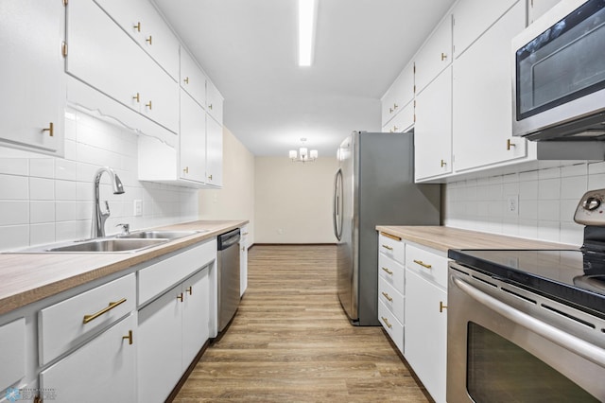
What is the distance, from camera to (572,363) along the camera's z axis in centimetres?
68

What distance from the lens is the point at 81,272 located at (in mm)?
829

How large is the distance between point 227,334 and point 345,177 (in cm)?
181

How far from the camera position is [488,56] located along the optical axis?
1512mm

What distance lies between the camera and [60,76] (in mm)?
1075

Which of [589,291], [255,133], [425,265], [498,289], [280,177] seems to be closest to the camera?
[589,291]

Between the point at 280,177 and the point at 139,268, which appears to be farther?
the point at 280,177

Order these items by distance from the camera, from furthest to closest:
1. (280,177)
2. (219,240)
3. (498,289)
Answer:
(280,177) > (219,240) > (498,289)

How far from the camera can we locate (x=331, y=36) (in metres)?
2.18

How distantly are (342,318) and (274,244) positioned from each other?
5.06m

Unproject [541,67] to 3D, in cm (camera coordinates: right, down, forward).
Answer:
(89, -50, 106)

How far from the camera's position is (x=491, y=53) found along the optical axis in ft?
4.89

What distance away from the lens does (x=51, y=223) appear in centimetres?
138

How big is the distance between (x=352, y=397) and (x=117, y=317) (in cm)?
133

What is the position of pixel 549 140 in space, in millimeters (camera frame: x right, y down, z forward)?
(1060, -261, 1213)

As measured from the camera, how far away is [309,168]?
25.3 feet

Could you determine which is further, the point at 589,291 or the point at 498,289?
the point at 498,289

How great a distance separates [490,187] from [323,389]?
174 centimetres

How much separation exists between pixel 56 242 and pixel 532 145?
7.57 ft

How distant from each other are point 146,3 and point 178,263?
1.57m

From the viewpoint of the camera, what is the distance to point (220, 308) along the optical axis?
2.27 metres

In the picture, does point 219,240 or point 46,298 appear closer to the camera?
point 46,298

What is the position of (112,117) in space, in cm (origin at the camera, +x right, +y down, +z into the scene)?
(-96, -42, 143)
